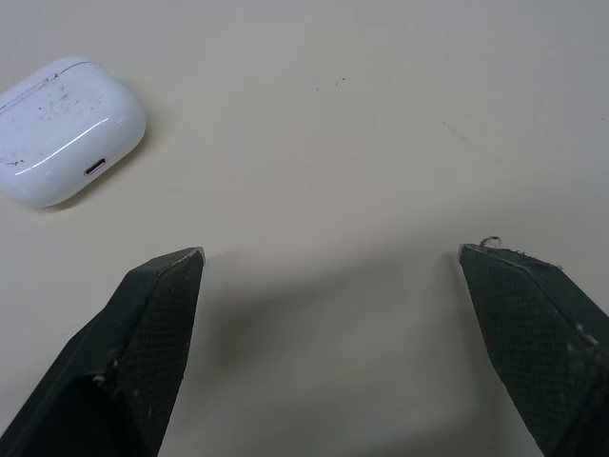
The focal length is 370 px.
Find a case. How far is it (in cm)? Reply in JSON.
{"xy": [67, 129], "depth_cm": 11.0}
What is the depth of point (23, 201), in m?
0.110
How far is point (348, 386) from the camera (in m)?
0.095
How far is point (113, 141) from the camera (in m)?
0.115
